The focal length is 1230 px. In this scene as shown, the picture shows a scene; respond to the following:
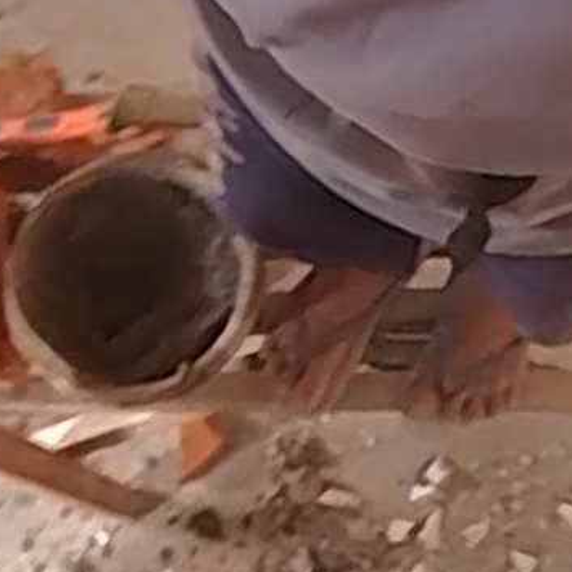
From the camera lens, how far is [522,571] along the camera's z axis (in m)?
2.073

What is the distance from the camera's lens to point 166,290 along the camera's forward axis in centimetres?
133.3

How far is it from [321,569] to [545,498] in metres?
0.388

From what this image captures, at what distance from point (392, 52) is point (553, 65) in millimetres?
49

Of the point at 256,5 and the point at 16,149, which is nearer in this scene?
the point at 256,5

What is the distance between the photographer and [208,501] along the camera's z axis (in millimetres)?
2144

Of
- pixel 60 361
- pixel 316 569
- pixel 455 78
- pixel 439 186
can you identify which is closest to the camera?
pixel 455 78

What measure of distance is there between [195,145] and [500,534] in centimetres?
106.2

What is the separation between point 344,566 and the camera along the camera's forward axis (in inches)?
83.07

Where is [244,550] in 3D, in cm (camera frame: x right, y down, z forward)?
(-6.6, 43.2, 212.5)

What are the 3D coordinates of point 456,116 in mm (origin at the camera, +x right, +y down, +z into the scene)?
(49, -49, 353)

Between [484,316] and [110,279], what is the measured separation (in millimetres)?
391

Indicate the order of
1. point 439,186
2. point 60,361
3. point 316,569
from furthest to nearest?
1. point 316,569
2. point 60,361
3. point 439,186

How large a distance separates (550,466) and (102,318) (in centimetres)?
104.6

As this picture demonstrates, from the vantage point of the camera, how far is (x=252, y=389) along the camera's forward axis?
132.3 cm

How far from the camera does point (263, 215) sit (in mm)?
848

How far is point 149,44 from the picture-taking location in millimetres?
2351

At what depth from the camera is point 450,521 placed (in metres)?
2.099

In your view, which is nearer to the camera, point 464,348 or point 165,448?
point 464,348

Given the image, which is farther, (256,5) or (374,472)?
(374,472)

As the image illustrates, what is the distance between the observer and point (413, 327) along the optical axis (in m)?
1.362

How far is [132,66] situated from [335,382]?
119.6cm

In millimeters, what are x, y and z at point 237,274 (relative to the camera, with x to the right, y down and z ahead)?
(-48, -12, 1259)
